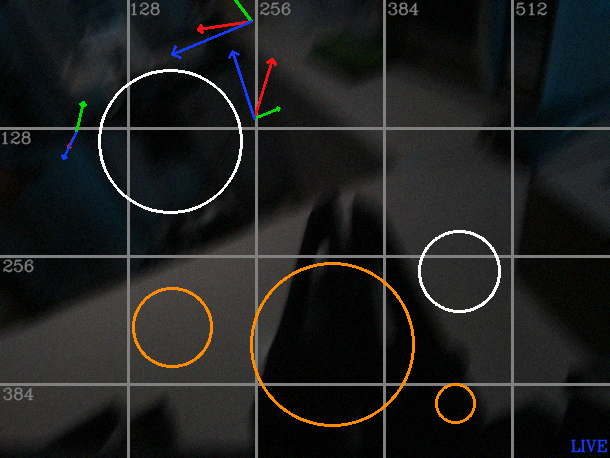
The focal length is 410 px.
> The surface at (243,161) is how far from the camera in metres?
1.89
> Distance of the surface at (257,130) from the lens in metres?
1.82
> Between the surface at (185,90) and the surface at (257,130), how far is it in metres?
0.49
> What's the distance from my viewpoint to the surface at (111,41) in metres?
1.38
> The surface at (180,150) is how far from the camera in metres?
1.44
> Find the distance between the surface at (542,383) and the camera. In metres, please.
0.40
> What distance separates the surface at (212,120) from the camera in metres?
1.67
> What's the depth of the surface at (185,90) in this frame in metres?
1.37
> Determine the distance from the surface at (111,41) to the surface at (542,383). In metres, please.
1.52
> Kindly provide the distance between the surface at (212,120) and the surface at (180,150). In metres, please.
0.28
